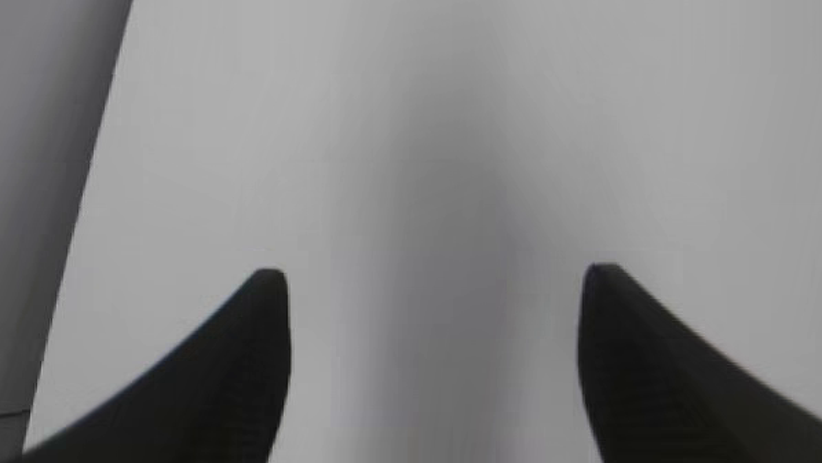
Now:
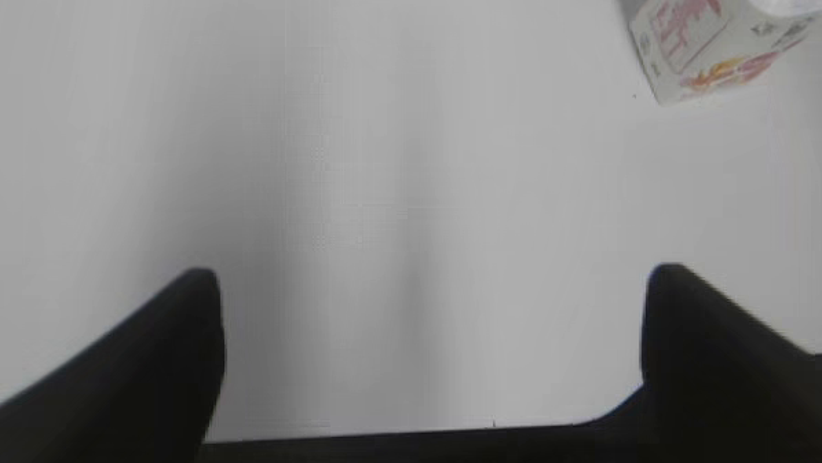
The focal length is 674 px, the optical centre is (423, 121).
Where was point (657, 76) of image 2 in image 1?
out of view
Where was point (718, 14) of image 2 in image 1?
out of view
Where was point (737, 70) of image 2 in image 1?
out of view
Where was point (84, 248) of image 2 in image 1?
out of view
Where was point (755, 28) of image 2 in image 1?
out of view
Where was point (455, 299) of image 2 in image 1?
out of view
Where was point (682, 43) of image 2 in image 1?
out of view
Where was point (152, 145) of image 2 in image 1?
out of view
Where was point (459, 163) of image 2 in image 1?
out of view
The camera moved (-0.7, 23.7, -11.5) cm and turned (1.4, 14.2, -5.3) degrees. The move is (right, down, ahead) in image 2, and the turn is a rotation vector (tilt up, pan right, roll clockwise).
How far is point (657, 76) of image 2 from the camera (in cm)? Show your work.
Match in image 1: out of view, so can't triangulate
Estimated depth ≈ 35.1 cm
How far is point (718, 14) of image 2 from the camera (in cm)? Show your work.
Match in image 1: out of view, so can't triangulate
Estimated depth ≈ 28.7 cm
